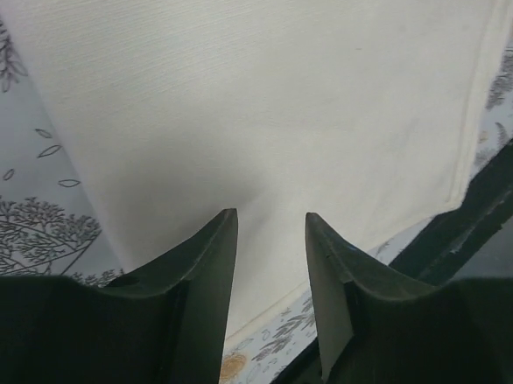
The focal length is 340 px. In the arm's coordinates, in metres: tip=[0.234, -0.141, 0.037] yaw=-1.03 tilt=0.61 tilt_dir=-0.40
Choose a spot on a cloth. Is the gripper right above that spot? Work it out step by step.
Cloth: pixel (273, 91)
Where the gripper would land: (244, 190)
Error right in the image ≈ 0.015 m
Error up in the image ≈ 0.047 m
Image right, in the arm's axes = (cos(yaw), sin(yaw)) = (cos(-1.03), sin(-1.03)) = (0.515, -0.857)
Image up, in the arm's axes = (-sin(yaw), cos(yaw)) = (0.857, 0.515)
Move = error right × image right + error up × image up = 0.015 × (0.515, -0.857) + 0.047 × (0.857, 0.515) = (0.048, 0.011) m
Target = tip + move = (0.234, -0.141) + (0.048, 0.011) = (0.282, -0.130) m
Length of the move = √(0.048² + 0.011²) = 0.049 m
Lined up (within 0.02 m)? 0.049 ≥ 0.02, so no
